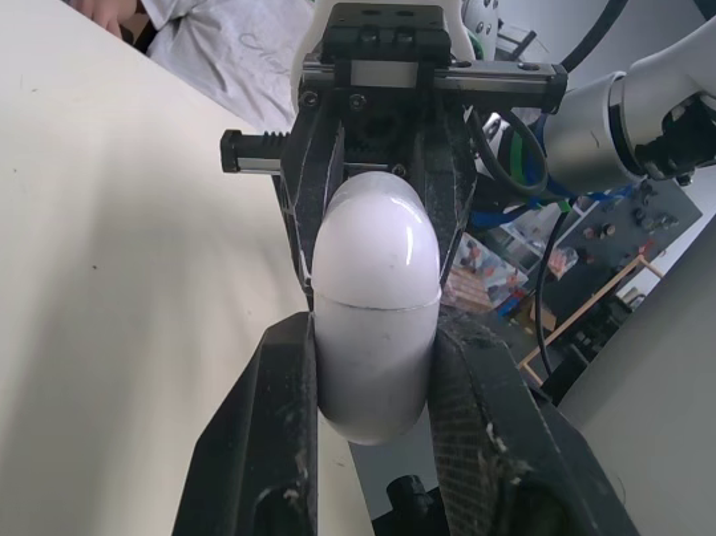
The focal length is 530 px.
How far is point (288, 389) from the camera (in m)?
0.070
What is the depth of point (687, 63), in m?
0.255
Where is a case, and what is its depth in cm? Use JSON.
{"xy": [376, 316], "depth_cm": 8.1}
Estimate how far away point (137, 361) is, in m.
0.218
